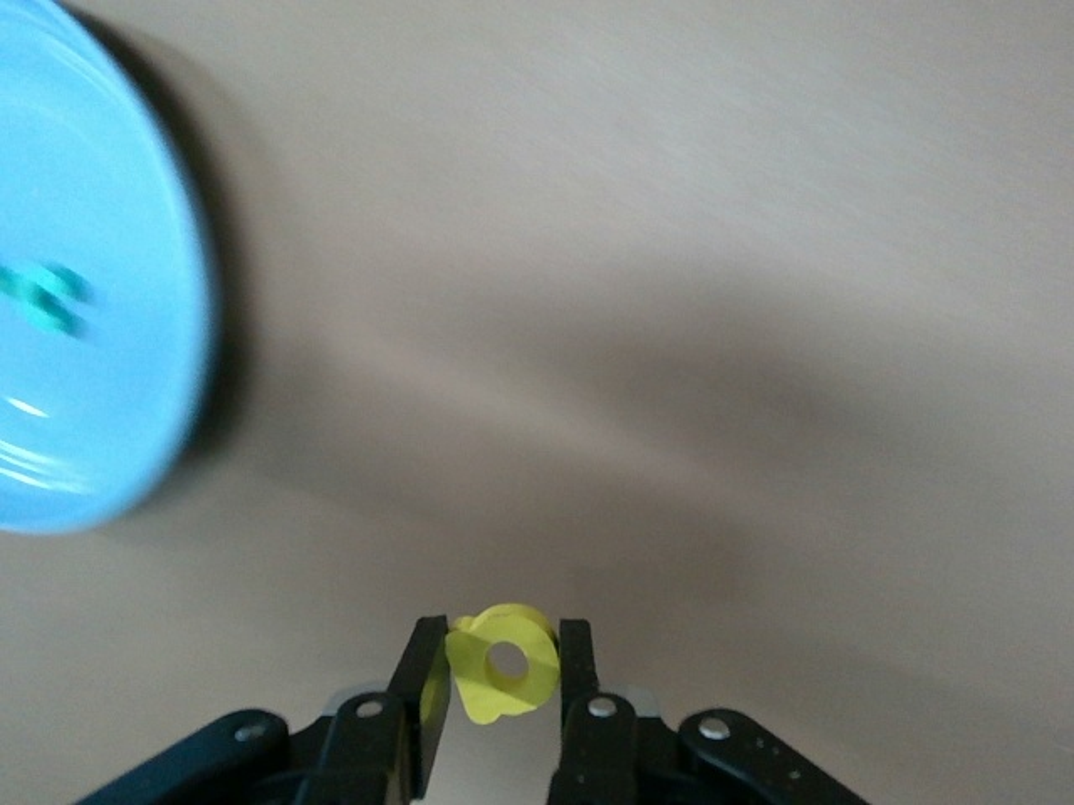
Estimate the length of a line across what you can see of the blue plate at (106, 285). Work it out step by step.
Actual size ≈ 15.5 cm
Edges: (107, 56), (107, 519)
Apparent size = 519 - 56 = 463 px
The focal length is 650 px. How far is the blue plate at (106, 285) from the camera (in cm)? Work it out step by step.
Distance = focal length * actual size / apparent size = 650 * 15.5 / 463 = 21.8 cm
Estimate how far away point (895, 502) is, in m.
0.196
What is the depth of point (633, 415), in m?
0.208
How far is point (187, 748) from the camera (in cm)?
10.4
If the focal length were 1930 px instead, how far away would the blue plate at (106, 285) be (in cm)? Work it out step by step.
Distance = focal length * actual size / apparent size = 1930 * 15.5 / 463 = 64.6 cm
